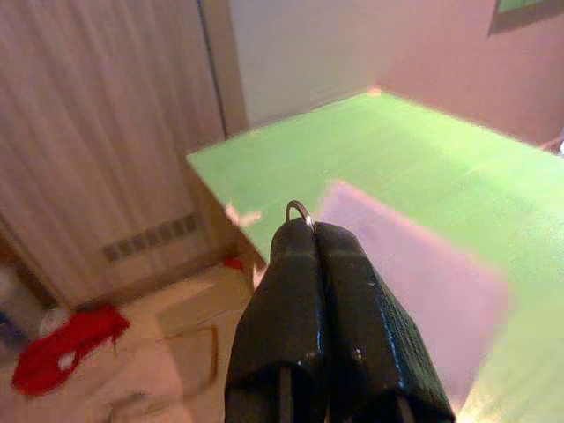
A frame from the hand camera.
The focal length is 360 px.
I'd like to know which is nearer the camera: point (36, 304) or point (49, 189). point (49, 189)
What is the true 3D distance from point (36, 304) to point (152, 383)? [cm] 37.2
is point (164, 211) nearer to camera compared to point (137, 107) No
